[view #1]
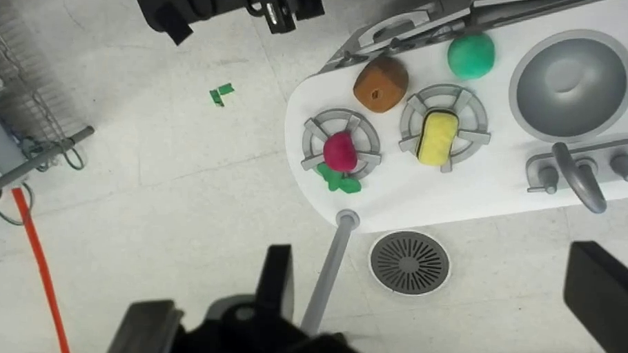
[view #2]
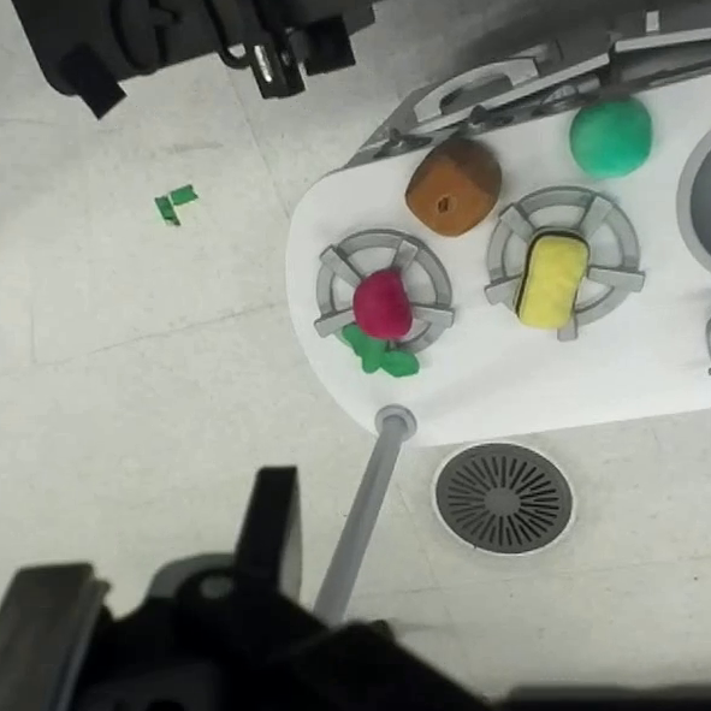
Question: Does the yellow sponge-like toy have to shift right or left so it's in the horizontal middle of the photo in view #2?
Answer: Left

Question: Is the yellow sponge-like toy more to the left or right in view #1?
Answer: Right

